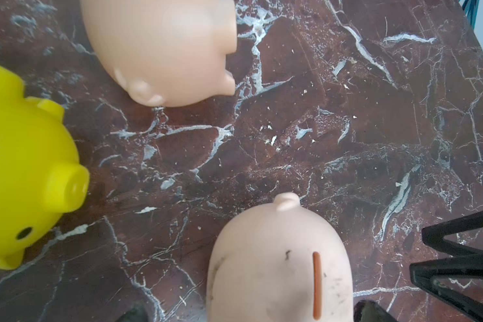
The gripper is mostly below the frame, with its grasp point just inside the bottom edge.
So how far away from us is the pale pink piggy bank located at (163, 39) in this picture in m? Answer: 0.131 metres
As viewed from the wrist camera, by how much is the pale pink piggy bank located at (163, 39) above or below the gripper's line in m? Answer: 0.104 metres up
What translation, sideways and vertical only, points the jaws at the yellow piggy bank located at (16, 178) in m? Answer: 0.116 metres left / 0.044 metres up
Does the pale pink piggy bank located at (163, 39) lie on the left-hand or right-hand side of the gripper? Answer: left
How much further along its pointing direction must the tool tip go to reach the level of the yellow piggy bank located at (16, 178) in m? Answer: 0.034 metres
